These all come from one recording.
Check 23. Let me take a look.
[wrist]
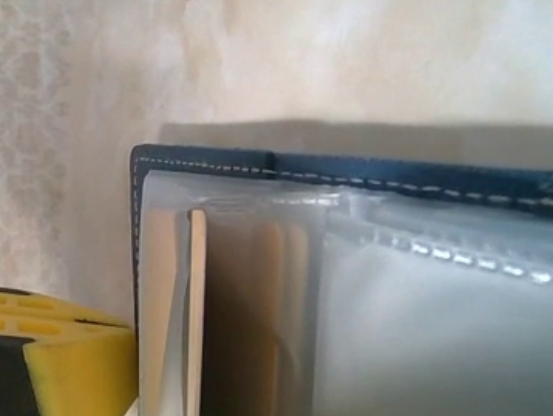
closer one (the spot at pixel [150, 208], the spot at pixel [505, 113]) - The spot at pixel [505, 113]
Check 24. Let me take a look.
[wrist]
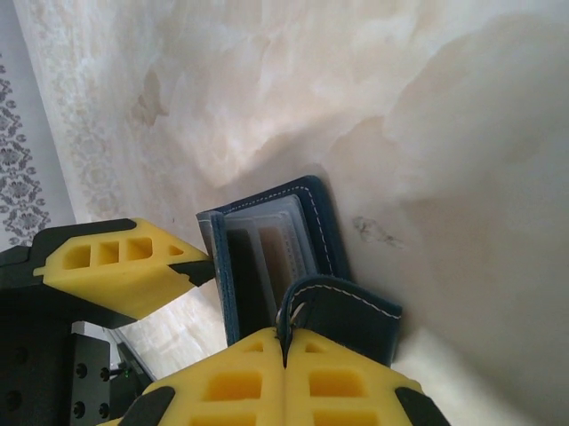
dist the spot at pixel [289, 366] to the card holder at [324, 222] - 4.4 centimeters
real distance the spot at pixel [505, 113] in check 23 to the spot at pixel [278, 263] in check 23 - 4.2 centimeters
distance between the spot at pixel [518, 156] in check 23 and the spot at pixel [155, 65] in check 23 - 10.1 centimeters
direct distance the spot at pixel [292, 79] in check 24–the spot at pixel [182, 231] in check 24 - 13.5 centimeters
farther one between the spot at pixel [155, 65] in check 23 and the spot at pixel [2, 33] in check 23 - The spot at pixel [2, 33] in check 23
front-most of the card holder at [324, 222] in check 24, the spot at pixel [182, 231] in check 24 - The card holder at [324, 222] in check 24
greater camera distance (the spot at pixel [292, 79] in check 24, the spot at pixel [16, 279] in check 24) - The spot at pixel [16, 279] in check 24
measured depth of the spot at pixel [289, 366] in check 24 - 7.1 centimeters
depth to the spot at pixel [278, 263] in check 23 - 10.0 centimeters
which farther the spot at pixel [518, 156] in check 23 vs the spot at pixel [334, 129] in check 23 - The spot at pixel [334, 129] in check 23
